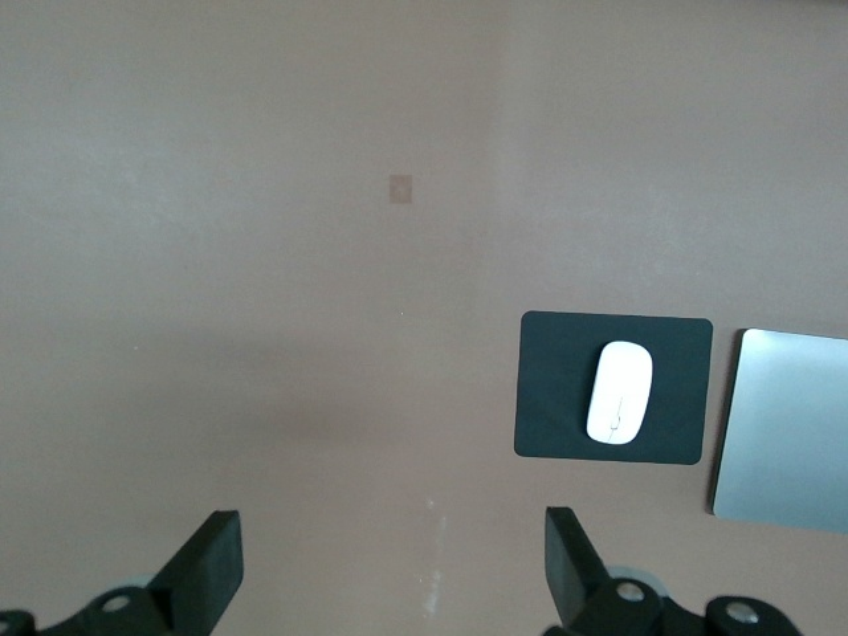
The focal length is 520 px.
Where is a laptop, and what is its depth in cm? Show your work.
Location: (790, 431)
Edges: (779, 525), (801, 334)
Size in the image = √((801 − 779)² + (525 − 334)²) = 192 px
Physical size ≈ 21.4 cm
Depth = focal length × physical size ÷ size in the image = 520 × 21.4 ÷ 192 = 58.0 cm
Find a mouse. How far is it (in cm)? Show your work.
Location: (620, 391)
Edges: (610, 443), (630, 341)
Size in the image = √((630 − 610)² + (443 − 341)²) = 104 px
Physical size ≈ 11.3 cm
Depth = focal length × physical size ÷ size in the image = 520 × 11.3 ÷ 104 = 56.5 cm
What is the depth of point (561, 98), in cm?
53.7
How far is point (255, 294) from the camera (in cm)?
56.7
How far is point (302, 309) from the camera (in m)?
0.566
